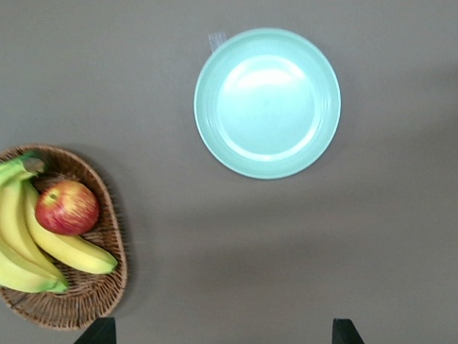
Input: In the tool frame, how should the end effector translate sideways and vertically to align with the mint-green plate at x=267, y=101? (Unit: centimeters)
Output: right: 3.6 centimeters and up: 15.2 centimeters
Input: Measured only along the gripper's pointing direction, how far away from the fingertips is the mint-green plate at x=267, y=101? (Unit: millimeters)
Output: 358 millimeters
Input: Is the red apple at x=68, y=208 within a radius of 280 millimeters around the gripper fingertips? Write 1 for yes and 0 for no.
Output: 0
